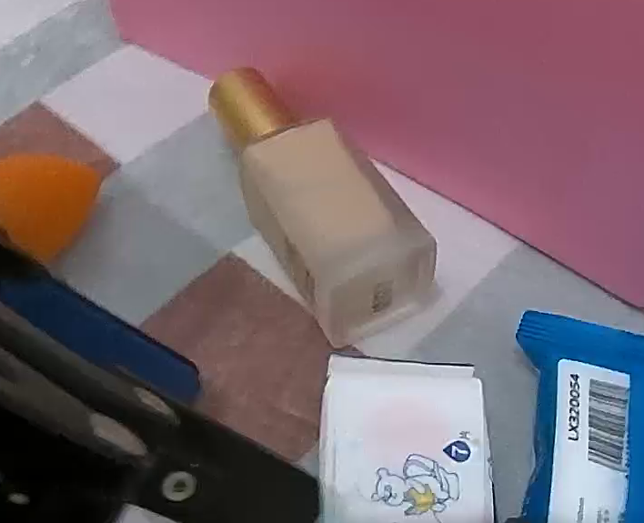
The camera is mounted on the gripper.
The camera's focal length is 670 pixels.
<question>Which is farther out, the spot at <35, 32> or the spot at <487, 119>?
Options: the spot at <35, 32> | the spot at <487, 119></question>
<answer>the spot at <35, 32></answer>
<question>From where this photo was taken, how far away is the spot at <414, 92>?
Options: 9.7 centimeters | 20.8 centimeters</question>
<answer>20.8 centimeters</answer>
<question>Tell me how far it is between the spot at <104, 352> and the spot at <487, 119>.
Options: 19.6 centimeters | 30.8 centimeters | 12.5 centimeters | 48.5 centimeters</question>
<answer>12.5 centimeters</answer>
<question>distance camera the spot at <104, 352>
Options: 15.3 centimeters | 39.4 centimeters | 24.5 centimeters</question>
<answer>15.3 centimeters</answer>
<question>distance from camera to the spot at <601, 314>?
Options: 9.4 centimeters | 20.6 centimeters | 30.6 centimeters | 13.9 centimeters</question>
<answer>20.6 centimeters</answer>
